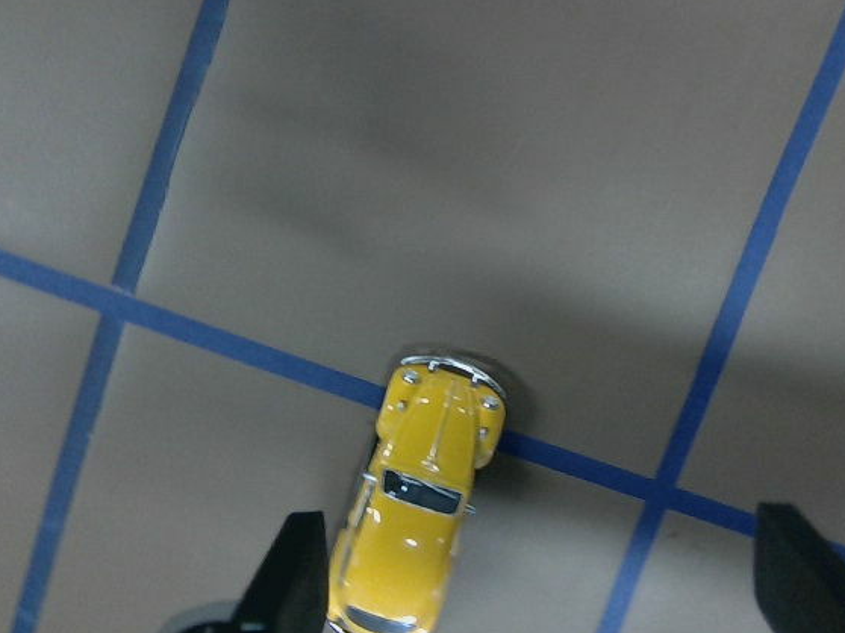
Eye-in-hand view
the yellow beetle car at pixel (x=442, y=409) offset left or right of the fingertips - Left: 1.1 inches.
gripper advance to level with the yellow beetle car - 4.3 inches.
